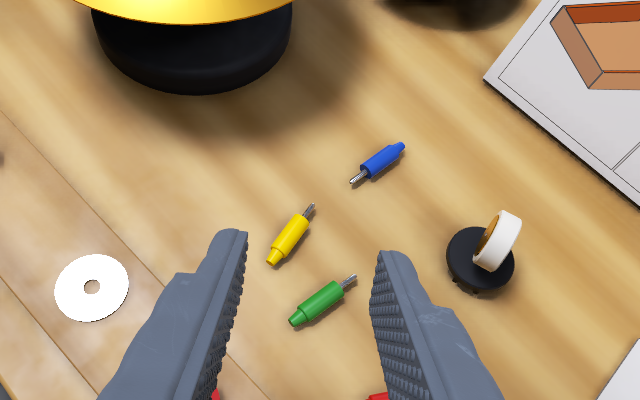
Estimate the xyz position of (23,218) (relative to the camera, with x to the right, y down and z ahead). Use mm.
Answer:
(-169, 11, 326)

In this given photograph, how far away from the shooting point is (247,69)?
384 millimetres

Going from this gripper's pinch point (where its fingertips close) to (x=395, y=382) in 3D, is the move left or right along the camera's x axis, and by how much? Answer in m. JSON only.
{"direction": "right", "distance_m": 0.023}

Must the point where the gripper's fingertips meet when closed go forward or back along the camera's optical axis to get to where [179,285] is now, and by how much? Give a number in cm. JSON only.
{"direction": "back", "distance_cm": 5.8}

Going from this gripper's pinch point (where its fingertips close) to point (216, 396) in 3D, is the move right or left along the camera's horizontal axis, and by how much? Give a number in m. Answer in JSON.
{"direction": "left", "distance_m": 0.047}

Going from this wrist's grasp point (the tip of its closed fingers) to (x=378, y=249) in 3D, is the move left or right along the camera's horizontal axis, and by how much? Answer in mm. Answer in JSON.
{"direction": "right", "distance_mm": 39}

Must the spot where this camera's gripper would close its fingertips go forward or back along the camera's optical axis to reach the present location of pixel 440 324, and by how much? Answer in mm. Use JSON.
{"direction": "back", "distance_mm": 57}

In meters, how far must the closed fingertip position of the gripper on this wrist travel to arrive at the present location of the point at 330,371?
0.125

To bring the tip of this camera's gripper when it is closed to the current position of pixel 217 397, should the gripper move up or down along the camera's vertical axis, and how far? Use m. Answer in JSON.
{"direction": "down", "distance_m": 0.071}

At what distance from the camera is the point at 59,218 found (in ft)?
1.079

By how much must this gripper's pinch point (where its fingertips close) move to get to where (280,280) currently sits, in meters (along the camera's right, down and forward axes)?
(-0.019, 0.021, 0.126)

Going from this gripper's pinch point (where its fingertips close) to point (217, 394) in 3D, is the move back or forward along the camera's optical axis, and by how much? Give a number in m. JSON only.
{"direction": "forward", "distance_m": 0.075}

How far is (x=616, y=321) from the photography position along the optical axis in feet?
1.132

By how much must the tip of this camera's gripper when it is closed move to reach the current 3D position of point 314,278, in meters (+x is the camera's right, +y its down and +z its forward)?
(0.000, 0.020, 0.129)

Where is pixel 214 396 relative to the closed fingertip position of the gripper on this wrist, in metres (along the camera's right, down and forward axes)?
(-0.048, 0.071, 0.075)

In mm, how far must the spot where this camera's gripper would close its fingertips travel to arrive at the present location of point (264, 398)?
120

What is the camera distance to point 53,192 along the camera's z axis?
33.6 centimetres
